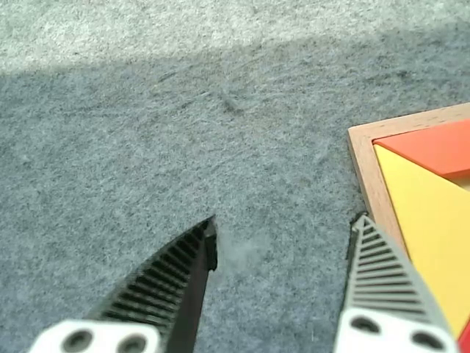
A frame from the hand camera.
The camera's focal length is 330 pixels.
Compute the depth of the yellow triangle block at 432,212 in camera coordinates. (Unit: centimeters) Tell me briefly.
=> Roughly 15.1 cm.
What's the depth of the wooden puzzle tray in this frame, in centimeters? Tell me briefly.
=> It's roughly 15.8 cm from the lens.
